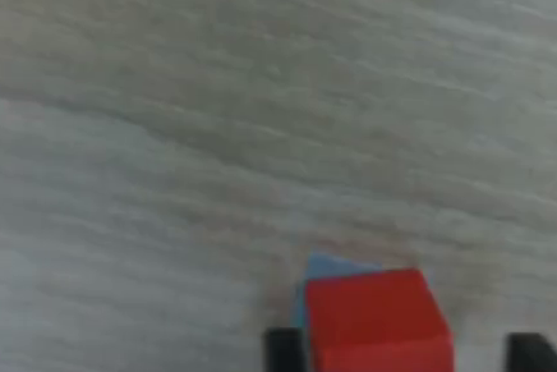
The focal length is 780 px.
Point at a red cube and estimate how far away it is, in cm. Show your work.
Position in the image: (378, 329)
Opposite edges: (312, 351), (450, 336)
Size in pixels = √((450 - 312)² + (351 - 336)²) = 139 px
Physical size ≈ 2.5 cm
Distance = focal length × physical size / size in pixels = 780 × 2.5 / 139 = 14.0 cm
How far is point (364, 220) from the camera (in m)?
0.164
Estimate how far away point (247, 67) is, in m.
0.154
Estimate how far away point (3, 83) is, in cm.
15.3
